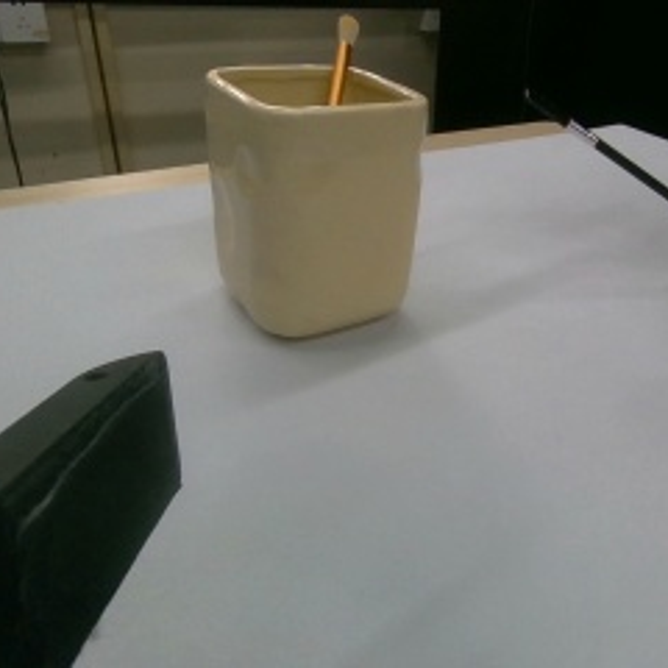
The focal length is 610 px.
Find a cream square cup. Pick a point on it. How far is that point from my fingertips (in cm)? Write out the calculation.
Where the fingertips would meet: pixel (450, 373), depth ≈ 11.4 cm
Cream square cup: pixel (313, 162), depth ≈ 24.0 cm
Ahead = object depth - fingertip depth = 24.0 - 11.4 = 12.6 cm
Right of the fingertips ≈ -4.4 cm
Down from the fingertips ≈ -7.6 cm
Distance = sqrt(ahead^2 + right^2 + down^2) = sqrt(12.6^2 + (-4.4)^2 + (-7.6)^2) = 15.4 cm
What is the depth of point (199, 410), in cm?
24.7
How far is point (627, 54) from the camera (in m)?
1.264
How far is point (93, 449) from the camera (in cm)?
6.8
